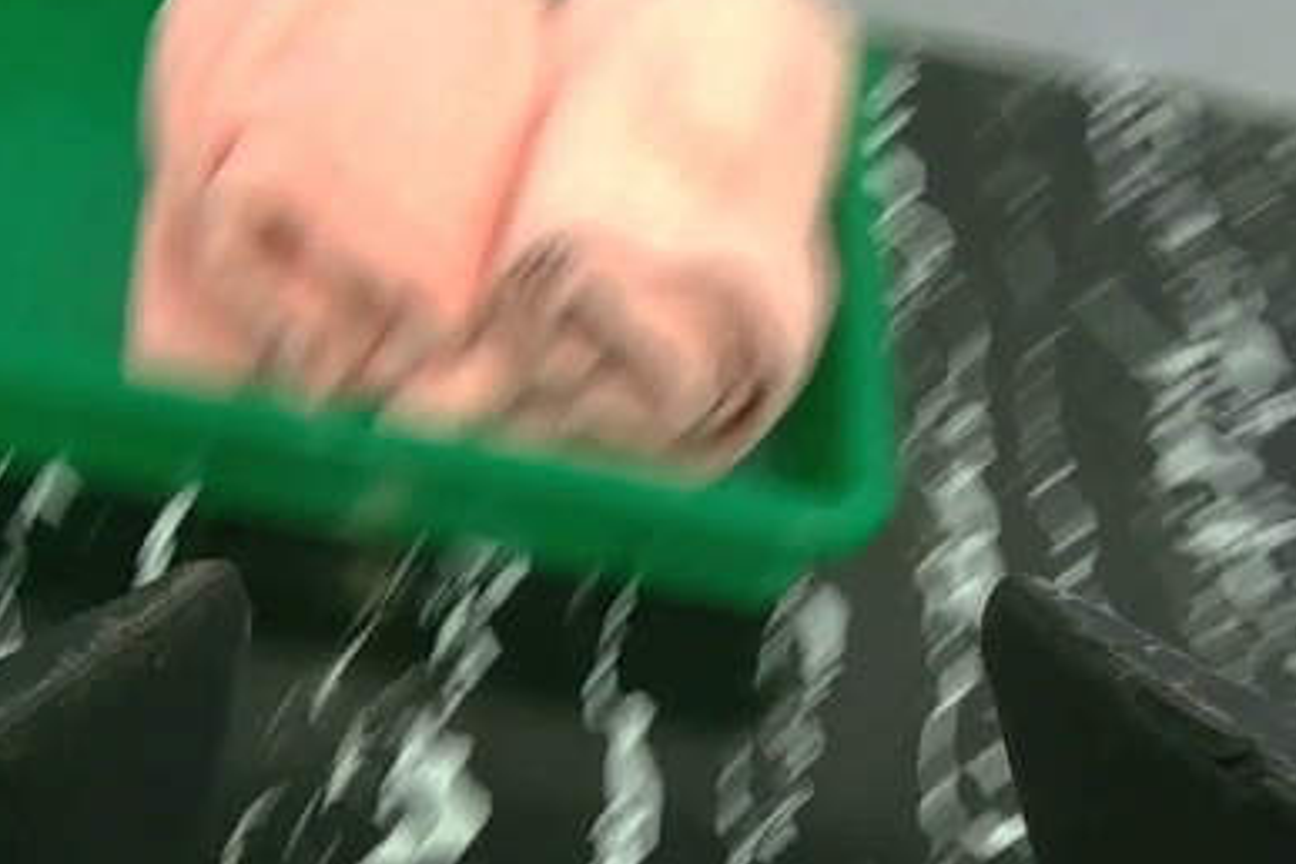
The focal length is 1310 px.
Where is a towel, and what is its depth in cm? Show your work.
Location: (346, 55)
Edges: (147, 122), (515, 175)
Size in the image = √((515 − 147)² + (175 − 122)²) = 372 px
Physical size ≈ 11.8 cm
Depth = focal length × physical size ÷ size in the image = 1310 × 11.8 ÷ 372 = 41.6 cm
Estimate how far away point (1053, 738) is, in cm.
9.6
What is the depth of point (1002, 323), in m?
0.498
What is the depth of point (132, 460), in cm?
37.5
